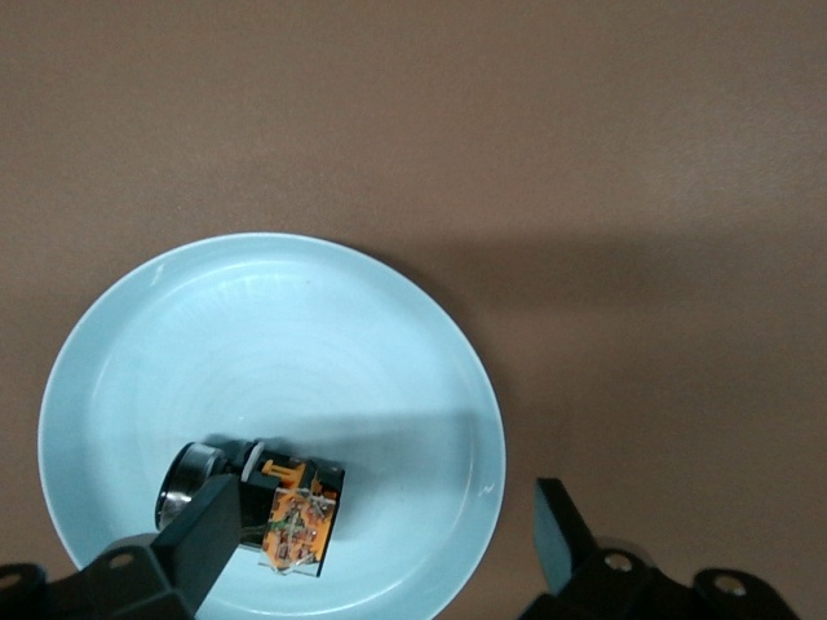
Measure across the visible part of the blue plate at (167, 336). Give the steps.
Real span ≈ 18.3 cm
Edges: (39, 426), (502, 426)
Span in the image = 502 - 39 = 463 px
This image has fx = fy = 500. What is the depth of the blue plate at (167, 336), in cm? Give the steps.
Depth = focal length · real span / span in the image = 500 · 18.3 / 463 = 19.8 cm
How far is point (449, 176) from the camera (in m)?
0.201
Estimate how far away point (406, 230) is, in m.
0.204
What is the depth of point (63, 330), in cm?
21.0
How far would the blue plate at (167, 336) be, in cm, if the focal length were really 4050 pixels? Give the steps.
Depth = focal length · real span / span in the image = 4050 · 18.3 / 463 = 160.1 cm
